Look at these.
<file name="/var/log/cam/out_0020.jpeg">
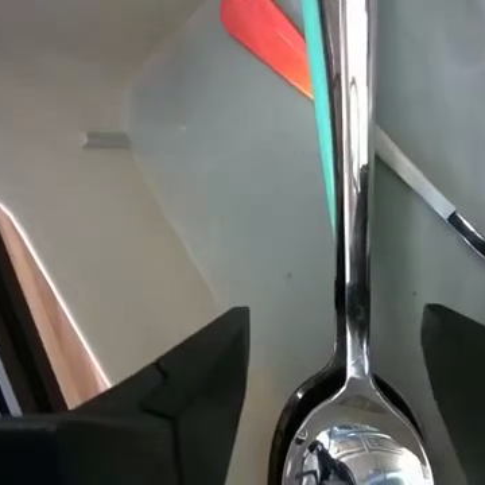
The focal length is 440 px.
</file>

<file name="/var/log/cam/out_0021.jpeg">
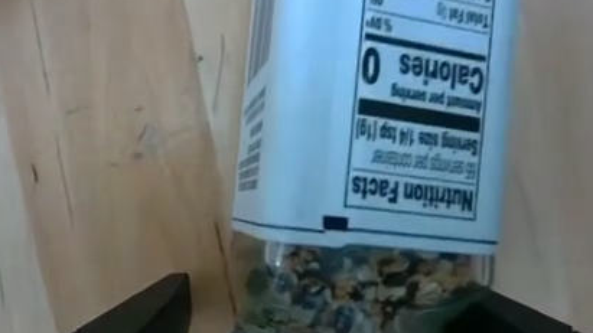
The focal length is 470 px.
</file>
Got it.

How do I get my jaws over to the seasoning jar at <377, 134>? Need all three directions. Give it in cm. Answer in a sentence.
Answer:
Along the gripper's own axes, the seasoning jar at <377, 134> is offset from the fingertips by 0.7 cm right, 4.1 cm up and 2.5 cm back.
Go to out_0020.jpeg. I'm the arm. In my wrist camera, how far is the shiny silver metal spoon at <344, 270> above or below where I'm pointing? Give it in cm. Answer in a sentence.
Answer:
According to the wrist camera, the shiny silver metal spoon at <344, 270> sits relative to the claw's center line at 1.2 cm up.
